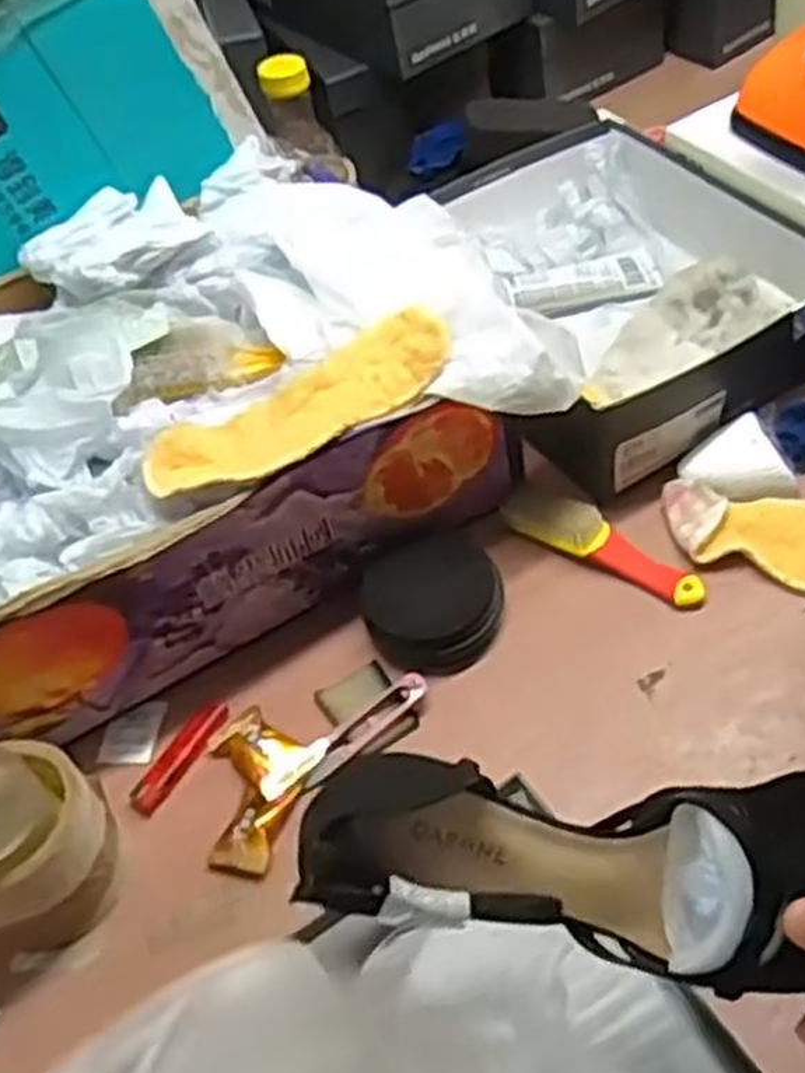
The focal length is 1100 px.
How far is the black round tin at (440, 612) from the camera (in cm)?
73.0
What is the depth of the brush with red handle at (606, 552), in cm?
76.3
